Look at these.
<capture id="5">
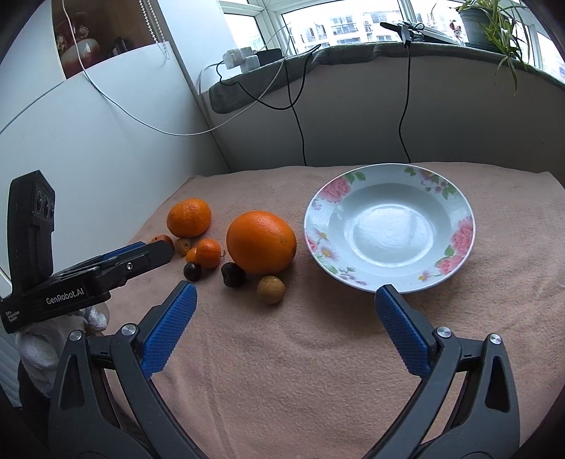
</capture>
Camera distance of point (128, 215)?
14.6 inches

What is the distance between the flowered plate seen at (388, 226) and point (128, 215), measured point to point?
18.2 inches

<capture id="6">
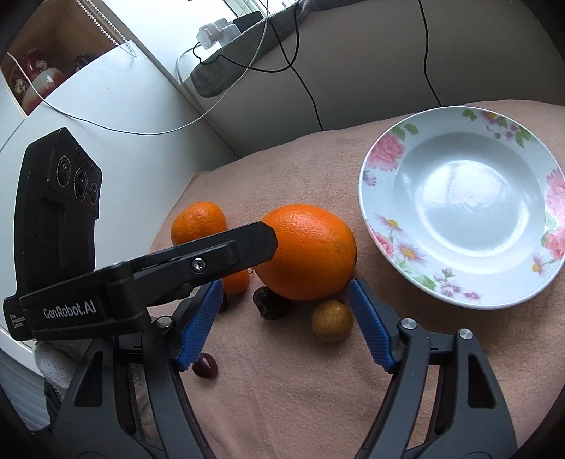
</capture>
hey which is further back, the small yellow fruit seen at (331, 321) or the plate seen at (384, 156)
The plate

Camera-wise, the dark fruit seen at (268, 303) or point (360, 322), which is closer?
Point (360, 322)

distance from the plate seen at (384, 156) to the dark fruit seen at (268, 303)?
5.8 inches

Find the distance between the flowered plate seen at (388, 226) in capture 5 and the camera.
8.5 inches

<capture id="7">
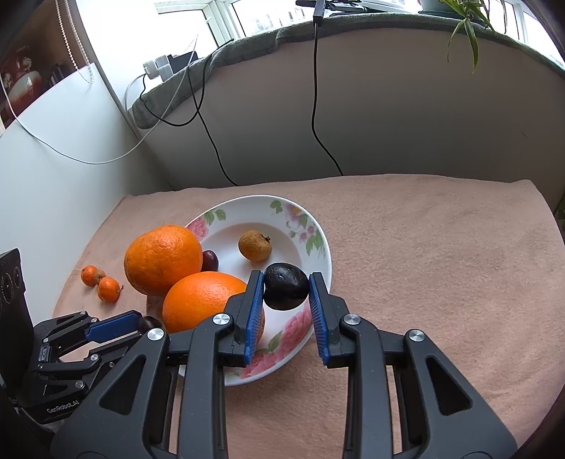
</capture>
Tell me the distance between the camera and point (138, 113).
15.8 inches

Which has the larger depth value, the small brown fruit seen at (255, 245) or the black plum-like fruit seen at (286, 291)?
The small brown fruit

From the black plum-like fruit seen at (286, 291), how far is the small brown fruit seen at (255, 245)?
3.2 inches

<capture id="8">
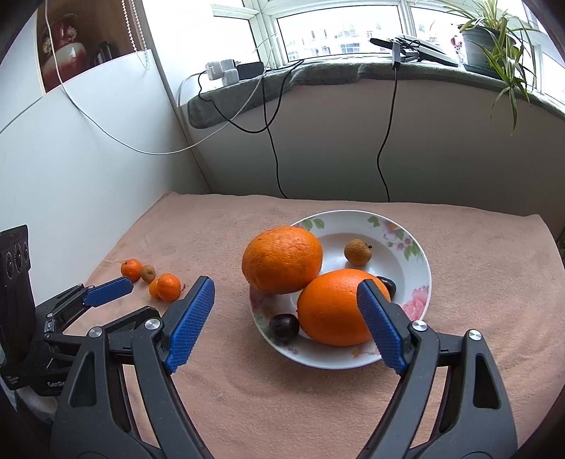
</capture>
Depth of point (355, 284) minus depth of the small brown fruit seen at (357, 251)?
-2.7 inches

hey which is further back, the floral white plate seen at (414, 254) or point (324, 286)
The floral white plate seen at (414, 254)

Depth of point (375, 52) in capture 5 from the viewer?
11.1 inches

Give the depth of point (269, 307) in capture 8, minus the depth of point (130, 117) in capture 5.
-5.6 inches

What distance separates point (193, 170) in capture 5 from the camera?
20.7 inches

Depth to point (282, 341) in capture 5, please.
6.5 inches

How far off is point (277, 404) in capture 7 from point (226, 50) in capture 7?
17.6 inches

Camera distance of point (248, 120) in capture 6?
17.8 inches

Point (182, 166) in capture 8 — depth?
21.4 inches

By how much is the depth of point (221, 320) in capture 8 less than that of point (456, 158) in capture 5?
5.2 inches

